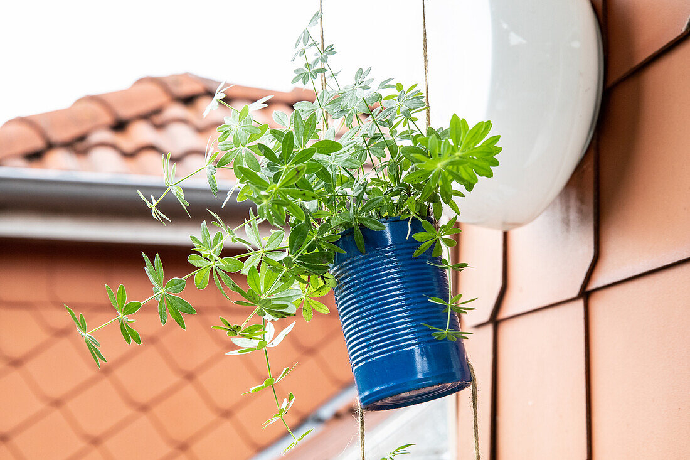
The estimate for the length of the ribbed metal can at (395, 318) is 4.3 inches.
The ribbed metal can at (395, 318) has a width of 2.7 inches.
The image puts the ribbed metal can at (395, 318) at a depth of 20.2 inches.
